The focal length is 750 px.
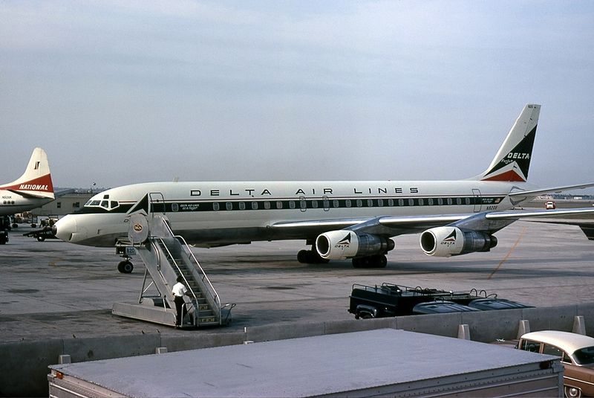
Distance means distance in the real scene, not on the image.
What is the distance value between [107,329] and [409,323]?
25.2ft

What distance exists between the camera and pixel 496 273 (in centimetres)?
3369

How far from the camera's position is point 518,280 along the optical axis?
102 feet

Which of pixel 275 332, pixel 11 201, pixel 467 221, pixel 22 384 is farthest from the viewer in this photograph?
pixel 11 201

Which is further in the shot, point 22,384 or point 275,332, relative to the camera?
point 275,332

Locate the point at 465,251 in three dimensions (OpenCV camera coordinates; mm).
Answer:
(6986, 2159, 31047)

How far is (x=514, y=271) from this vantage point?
34781 mm

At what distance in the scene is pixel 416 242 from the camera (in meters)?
56.5

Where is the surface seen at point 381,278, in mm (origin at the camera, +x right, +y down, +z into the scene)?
(3458, 3260, 30672)

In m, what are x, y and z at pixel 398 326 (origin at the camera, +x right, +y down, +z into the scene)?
(2.18, 2.75, 16.11)

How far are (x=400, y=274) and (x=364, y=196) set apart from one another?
217 inches

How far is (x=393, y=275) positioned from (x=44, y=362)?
20976mm

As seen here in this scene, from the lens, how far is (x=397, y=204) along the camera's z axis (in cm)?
3725

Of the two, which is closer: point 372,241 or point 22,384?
point 22,384

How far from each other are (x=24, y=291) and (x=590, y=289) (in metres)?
20.7

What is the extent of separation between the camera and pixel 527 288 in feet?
92.6

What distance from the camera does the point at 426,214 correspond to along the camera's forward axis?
3806 centimetres

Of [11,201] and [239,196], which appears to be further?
[11,201]

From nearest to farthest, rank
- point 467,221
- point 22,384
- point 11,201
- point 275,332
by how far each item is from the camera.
point 22,384
point 275,332
point 467,221
point 11,201

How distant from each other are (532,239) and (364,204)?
26201mm

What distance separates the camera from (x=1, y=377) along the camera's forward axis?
1247 cm

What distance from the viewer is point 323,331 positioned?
50.8 feet

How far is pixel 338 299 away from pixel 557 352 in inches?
469
